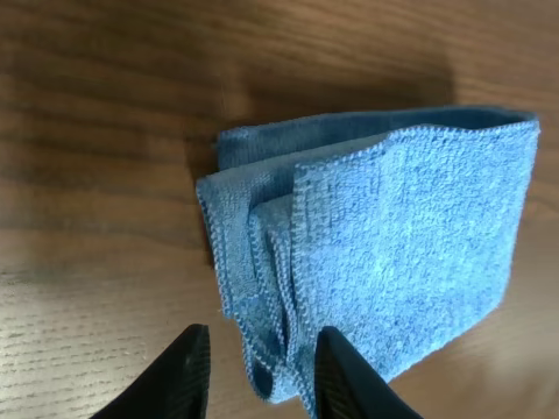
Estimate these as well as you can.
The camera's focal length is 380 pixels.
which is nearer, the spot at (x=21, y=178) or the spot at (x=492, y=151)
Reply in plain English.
Of the spot at (x=492, y=151) and the spot at (x=21, y=178), the one nearer the lens is the spot at (x=21, y=178).
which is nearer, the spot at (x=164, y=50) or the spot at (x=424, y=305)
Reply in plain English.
Of the spot at (x=424, y=305) and the spot at (x=164, y=50), the one nearer the lens is the spot at (x=164, y=50).
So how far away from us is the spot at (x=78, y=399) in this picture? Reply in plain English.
In camera coordinates, the spot at (x=78, y=399) has a depth of 138 mm.
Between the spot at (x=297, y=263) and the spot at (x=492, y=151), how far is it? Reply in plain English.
The spot at (x=492, y=151) and the spot at (x=297, y=263) are 89 mm apart.
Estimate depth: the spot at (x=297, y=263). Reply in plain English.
In this image, the depth of the spot at (x=297, y=263) is roughly 134 mm.
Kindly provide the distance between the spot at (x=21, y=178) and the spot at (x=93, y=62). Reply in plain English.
A string stretched from the spot at (x=21, y=178) to the spot at (x=93, y=62) would measure 46 mm.
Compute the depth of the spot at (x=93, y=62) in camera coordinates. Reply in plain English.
The z-distance from the camera to the spot at (x=93, y=62) is 127 mm.
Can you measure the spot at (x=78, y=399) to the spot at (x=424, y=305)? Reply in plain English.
From the spot at (x=78, y=399) to the spot at (x=424, y=305) it is 149 mm.
